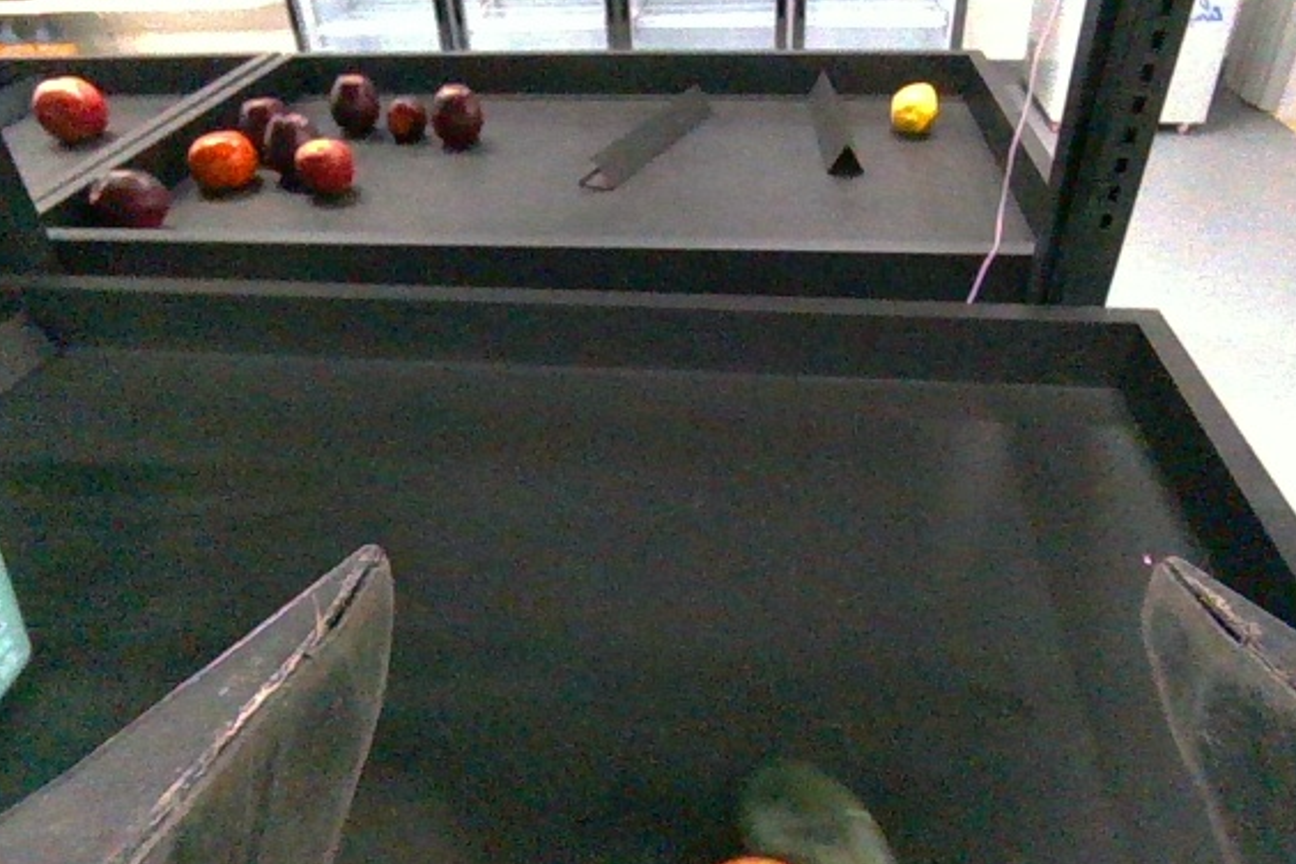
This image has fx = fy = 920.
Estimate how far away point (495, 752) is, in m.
0.536
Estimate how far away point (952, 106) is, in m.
1.504
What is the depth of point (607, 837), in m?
0.489
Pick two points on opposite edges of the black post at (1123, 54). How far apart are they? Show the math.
Real span ≈ 7.5 cm
Edge pixels: (1080, 41), (1172, 69)
Span in the image = √((1172 − 1080)² + (69 − 41)²) = 96 px
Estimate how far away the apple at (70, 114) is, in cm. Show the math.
Real span ≈ 10.0 cm
Edge pixels: (70, 76), (70, 143)
Span in the image = 143 − 76 = 67 px
Distance = focal length × real span ÷ span in the image = 920 × 10.0 ÷ 67 = 137.3 cm
